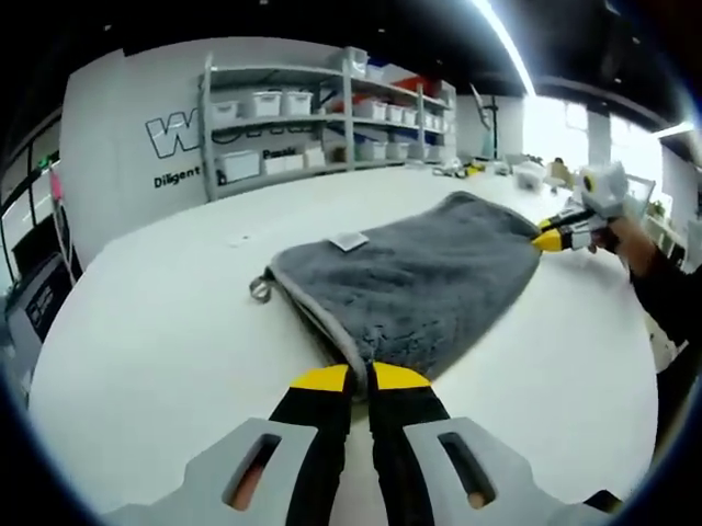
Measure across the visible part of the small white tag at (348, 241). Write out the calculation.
Actual size ≈ 3.5 cm
Edge pixels: (334, 243), (368, 240)
Apparent size = √((368 − 334)² + (243 − 240)²) = 34 px
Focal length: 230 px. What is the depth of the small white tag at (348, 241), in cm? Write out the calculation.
Distance from the camera = focal length × actual size / apparent size = 230 × 3.5 / 34 = 23.7 cm
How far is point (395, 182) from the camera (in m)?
0.779
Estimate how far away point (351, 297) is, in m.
0.158
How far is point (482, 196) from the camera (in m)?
0.588
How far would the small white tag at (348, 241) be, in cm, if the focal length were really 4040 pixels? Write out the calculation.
Distance from the camera = focal length × actual size / apparent size = 4040 × 3.5 / 34 = 415.9 cm
